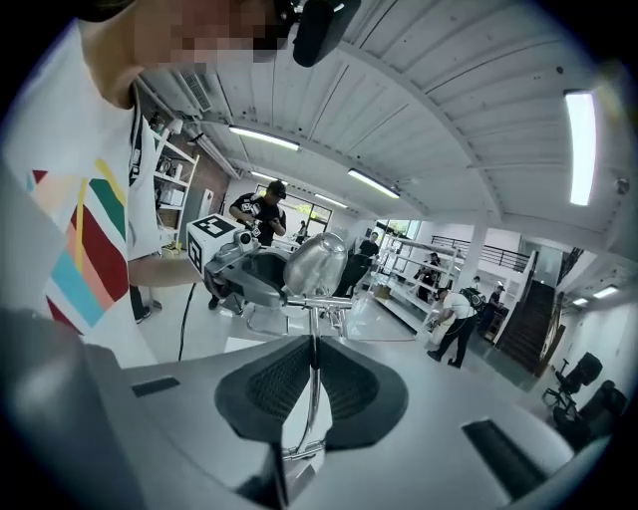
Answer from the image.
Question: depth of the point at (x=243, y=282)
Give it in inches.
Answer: Approximately 7.6 in.

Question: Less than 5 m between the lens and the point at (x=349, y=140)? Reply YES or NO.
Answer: YES

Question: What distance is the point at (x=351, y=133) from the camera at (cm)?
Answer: About 189.8 cm.

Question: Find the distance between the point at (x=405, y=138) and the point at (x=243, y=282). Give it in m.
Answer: Roughly 2.554 m in a straight line.

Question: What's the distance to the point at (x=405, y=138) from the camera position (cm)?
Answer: The point at (x=405, y=138) sits about 154.9 cm away.

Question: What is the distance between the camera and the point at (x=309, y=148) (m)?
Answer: The point at (x=309, y=148) sits about 2.452 m away.

